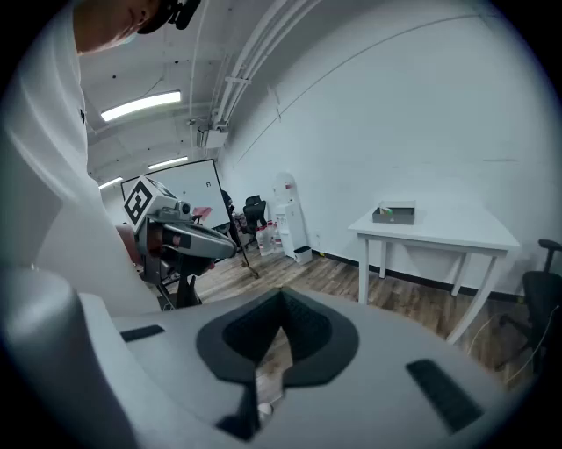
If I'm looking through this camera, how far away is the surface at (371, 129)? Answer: Looks like 855mm.
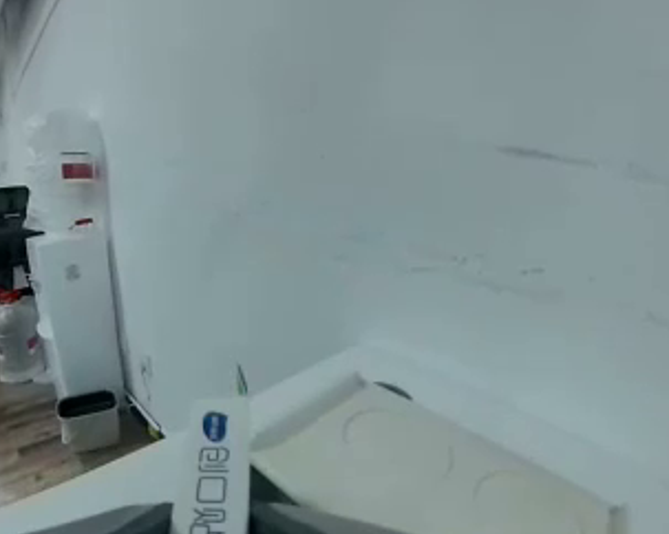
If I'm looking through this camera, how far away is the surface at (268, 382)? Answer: Looks like 678mm.
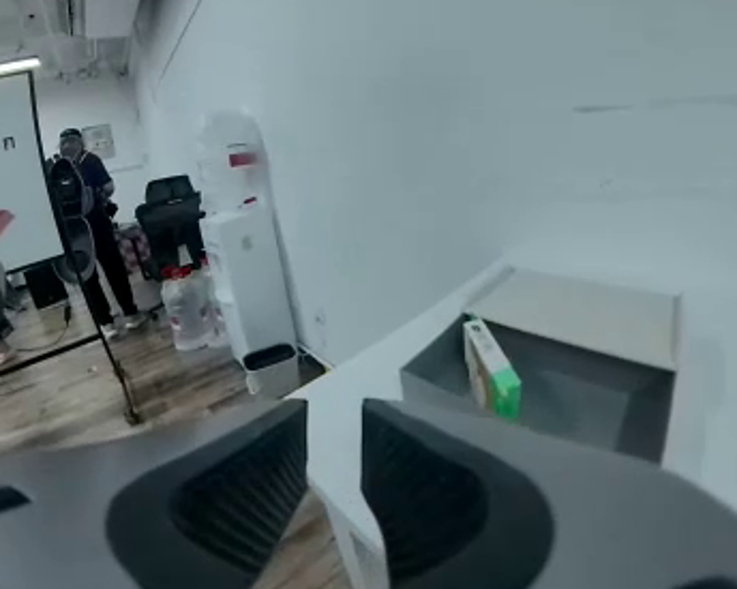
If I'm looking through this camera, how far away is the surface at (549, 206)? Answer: Looks like 592mm.
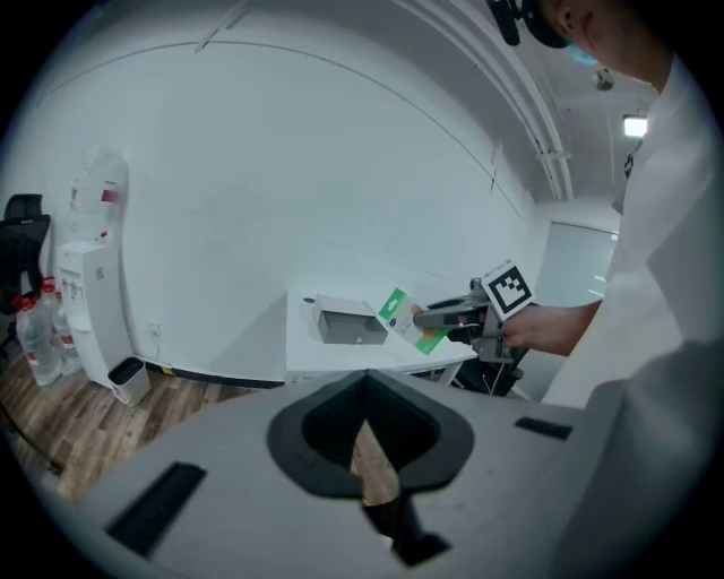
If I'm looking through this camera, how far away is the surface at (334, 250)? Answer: Looks like 920mm.
